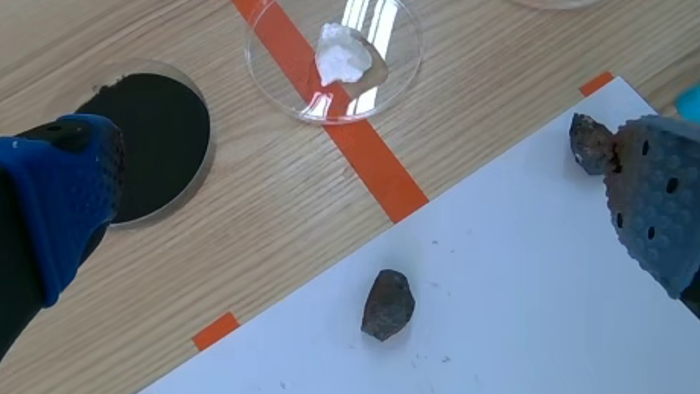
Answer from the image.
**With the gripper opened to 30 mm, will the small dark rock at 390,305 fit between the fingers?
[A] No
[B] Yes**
[B]

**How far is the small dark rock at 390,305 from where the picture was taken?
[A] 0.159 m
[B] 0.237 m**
[B]

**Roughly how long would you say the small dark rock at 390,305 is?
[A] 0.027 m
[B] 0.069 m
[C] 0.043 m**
[A]

